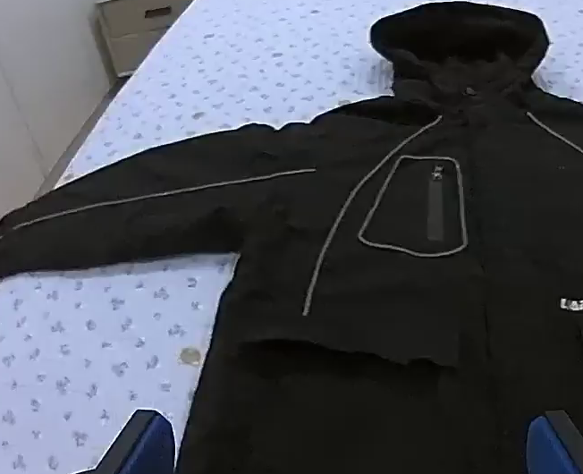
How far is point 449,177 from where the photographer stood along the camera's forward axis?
0.595 meters

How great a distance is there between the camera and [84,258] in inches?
23.86

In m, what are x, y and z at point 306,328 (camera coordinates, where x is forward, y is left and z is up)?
(0.464, -0.012, -0.077)

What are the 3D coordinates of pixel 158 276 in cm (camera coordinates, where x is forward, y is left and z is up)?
(57.9, 14.2, -4.1)

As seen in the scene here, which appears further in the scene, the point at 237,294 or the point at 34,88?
the point at 34,88

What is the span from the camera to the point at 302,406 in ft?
1.384

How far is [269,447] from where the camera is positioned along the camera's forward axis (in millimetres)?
402

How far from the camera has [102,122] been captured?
0.885m

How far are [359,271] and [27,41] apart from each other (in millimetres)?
1554

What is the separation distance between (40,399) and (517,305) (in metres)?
0.459

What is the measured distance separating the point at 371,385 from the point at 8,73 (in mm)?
1557

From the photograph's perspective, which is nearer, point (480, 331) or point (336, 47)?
point (480, 331)

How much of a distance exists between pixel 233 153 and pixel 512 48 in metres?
0.445

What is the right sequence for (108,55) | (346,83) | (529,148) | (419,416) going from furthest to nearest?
(108,55)
(346,83)
(529,148)
(419,416)

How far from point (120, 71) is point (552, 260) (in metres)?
1.930

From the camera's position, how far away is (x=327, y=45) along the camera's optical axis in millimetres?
948

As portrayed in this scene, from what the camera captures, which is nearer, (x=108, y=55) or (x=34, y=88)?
(x=34, y=88)

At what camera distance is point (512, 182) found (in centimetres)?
57.1

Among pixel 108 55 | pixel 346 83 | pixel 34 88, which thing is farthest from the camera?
pixel 108 55

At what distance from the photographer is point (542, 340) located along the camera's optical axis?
0.426m

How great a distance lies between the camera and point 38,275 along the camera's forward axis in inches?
24.26

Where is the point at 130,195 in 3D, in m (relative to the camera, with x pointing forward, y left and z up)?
(0.650, 0.196, 0.051)

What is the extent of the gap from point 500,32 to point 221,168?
47.0cm
